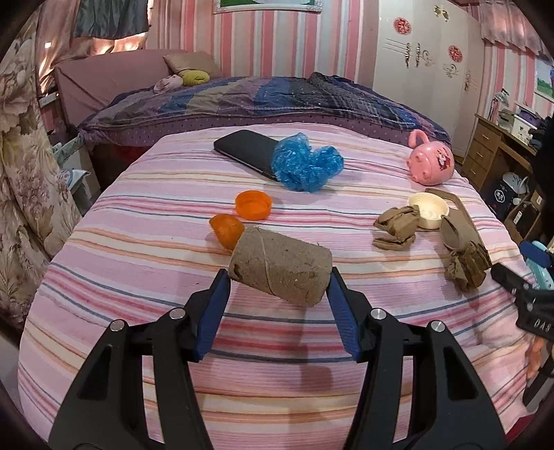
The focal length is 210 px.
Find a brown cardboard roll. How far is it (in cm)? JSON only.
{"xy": [280, 265], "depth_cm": 11.1}
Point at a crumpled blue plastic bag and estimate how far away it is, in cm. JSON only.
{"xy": [305, 166], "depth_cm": 24.7}
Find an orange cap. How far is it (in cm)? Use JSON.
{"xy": [253, 204], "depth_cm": 23.4}
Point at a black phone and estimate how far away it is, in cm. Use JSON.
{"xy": [246, 151], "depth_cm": 32.3}
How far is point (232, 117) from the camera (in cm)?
77.3
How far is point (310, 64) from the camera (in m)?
2.125
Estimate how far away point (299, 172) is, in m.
0.247
